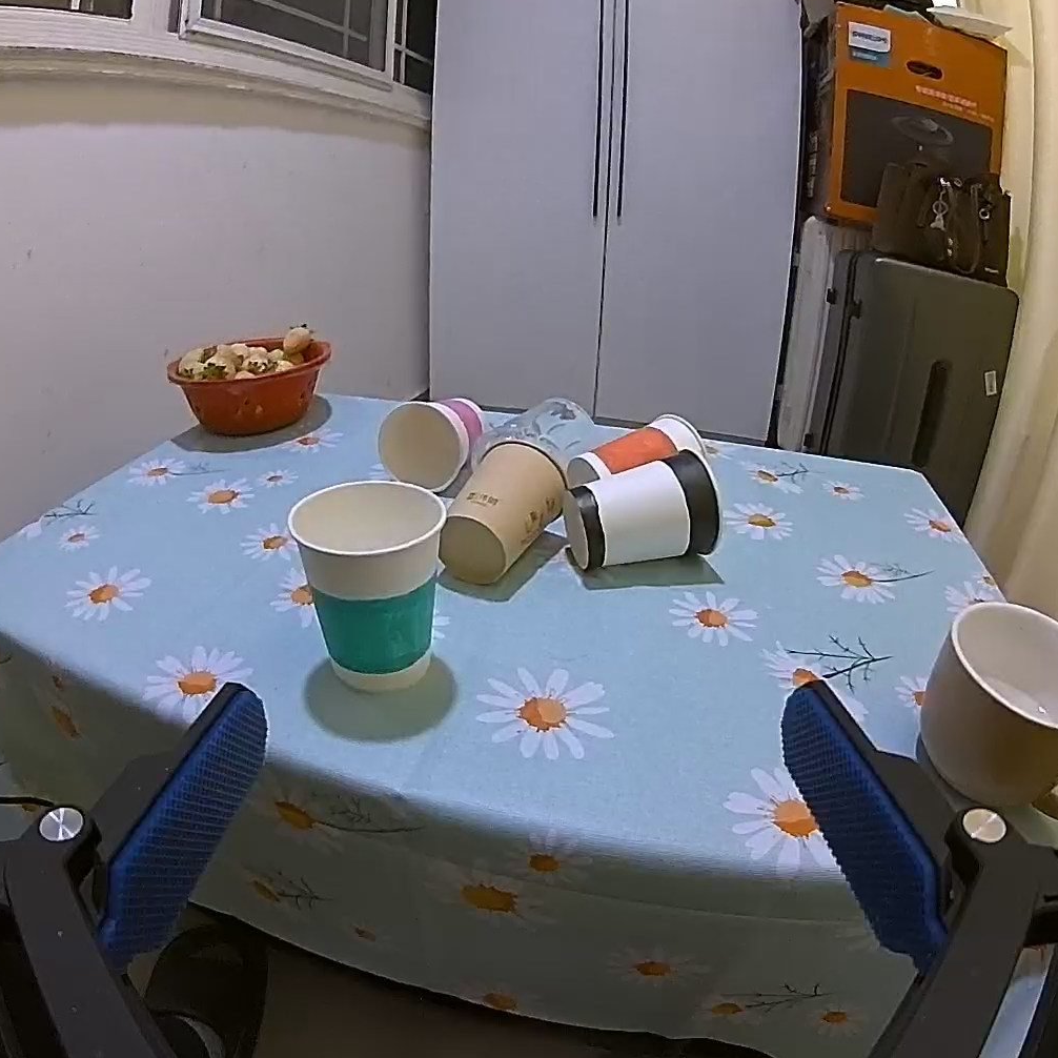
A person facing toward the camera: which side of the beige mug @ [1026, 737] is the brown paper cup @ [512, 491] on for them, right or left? Right
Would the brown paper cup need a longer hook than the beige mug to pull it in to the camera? Yes
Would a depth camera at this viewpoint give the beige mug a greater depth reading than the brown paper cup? No
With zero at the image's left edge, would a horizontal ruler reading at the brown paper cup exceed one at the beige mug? No
